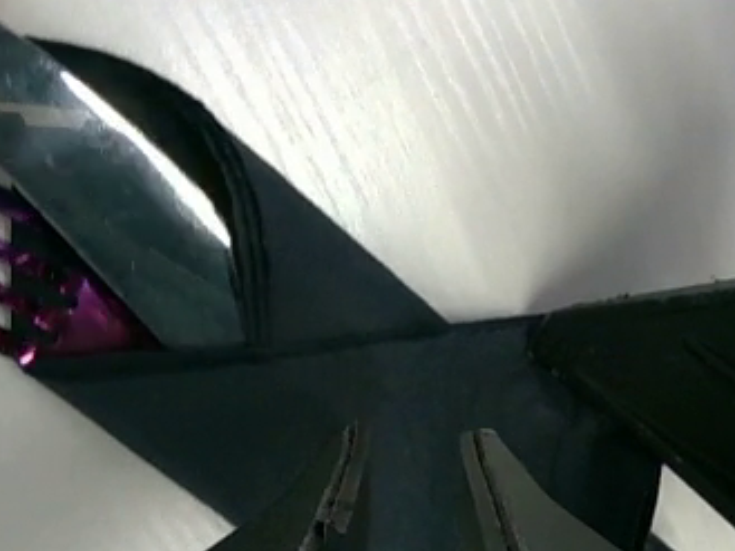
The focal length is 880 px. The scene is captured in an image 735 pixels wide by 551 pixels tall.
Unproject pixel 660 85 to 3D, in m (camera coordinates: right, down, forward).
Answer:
(0.074, -0.048, 0.220)

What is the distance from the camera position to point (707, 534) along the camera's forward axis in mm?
245

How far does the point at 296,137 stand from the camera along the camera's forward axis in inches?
7.04

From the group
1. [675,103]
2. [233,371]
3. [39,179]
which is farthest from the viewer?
[675,103]

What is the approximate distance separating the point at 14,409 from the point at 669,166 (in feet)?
0.536

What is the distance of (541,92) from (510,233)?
1.30 inches

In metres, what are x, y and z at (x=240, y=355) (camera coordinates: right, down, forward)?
(-0.025, 0.016, 0.173)

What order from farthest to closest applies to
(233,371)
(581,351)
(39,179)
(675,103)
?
(675,103)
(581,351)
(233,371)
(39,179)

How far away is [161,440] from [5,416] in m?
0.028

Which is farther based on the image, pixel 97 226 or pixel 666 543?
pixel 666 543

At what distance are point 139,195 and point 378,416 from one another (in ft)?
0.224

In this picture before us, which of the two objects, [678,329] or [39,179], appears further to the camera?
[678,329]

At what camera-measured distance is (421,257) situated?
0.636ft

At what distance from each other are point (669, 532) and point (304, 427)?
0.395ft

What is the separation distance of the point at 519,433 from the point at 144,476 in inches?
3.43

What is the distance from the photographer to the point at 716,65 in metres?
0.228

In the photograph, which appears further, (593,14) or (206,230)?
(593,14)

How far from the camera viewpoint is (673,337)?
0.602 feet

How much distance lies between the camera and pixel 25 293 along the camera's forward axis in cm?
15.7

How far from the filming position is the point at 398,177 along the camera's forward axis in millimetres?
190

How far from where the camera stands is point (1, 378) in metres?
0.159

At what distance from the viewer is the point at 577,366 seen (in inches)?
7.73

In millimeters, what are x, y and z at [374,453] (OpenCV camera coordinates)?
(2, 39, 190)
